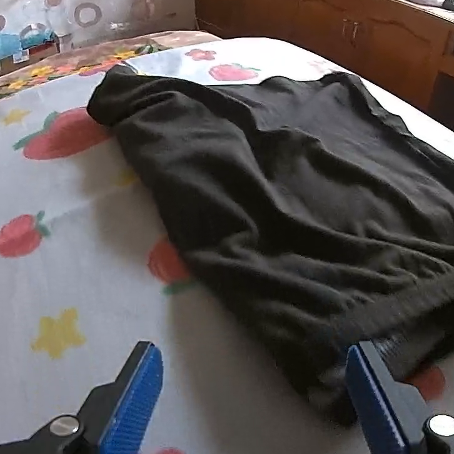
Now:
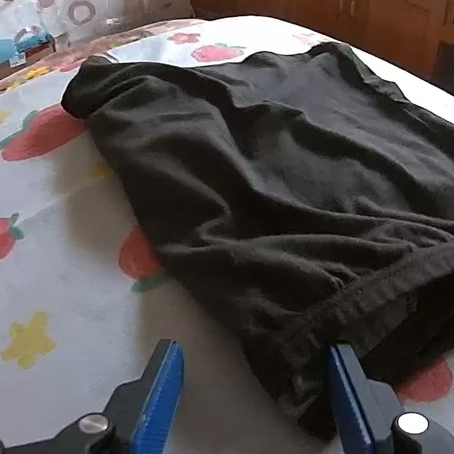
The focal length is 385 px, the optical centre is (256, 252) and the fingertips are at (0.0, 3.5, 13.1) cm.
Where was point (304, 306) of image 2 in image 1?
[329, 317]
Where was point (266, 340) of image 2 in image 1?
[293, 346]
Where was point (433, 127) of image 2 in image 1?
[433, 161]
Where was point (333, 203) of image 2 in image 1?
[348, 227]
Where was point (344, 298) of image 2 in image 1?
[363, 314]
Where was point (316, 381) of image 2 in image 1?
[341, 385]
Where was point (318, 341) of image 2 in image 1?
[342, 349]
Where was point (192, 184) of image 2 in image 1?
[221, 200]
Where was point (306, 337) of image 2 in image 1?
[331, 345]
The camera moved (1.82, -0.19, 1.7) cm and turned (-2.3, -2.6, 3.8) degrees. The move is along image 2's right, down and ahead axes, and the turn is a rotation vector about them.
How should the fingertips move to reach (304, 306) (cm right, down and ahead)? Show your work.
Match in image 1: (329, 317)
Lens distortion: small
Without the rotation = (329, 317) rotated by (2.3, 2.6, -3.8) degrees = (350, 296)
Parallax in x = 350 - 304 = 46 px
Pixels from centre = 350 - 256 = 94 px
Depth = (focal length * move right - pixels from centre * move ahead) / parallax = (385 * 1.82 - 94 * 1.7) / 46 = (700.7 - 159.8) / 46 = 540.9 / 46 = 11.8 cm
Right of the camera = (x - centre x) * depth / focal length = (304 - 256) * 11.8 / 385 = 1.5 cm
Down from the camera = (y - centre y) * depth / focal length = (306 - 252) * 11.8 / 385 = 1.7 cm
From the fingertips = (right, down, depth) - fingertips = (1.5, 1.7, 11.8) - (0.0, 3.5, 13.1) = (1.5, -1.8, -1.3) cm
Would the fingertips close on that exact spot? no
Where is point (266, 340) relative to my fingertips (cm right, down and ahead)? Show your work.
Match in image 1: (293, 346)
Lens distortion: small
Without the rotation = (293, 346) rotated by (2.3, 2.6, -3.8) degrees = (316, 327)
Parallax in x = 316 - 266 = 50 px
Pixels from centre = 316 - 256 = 60 px
Depth = (focal length * move right - pixels from centre * move ahead) / parallax = (385 * 1.82 - 60 * 1.7) / 50 = (700.7 - 102) / 50 = 598.7 / 50 = 12.0 cm
Right of the camera = (x - centre x) * depth / focal length = (266 - 256) * 12.0 / 385 = 0.3 cm
Down from the camera = (y - centre y) * depth / focal length = (340 - 252) * 12.0 / 385 = 2.7 cm
From the fingertips = (right, down, depth) - fingertips = (0.3, 2.7, 12.0) - (0.0, 3.5, 13.1) = (0.3, -0.8, -1.1) cm
Would the fingertips close on that exact spot? yes
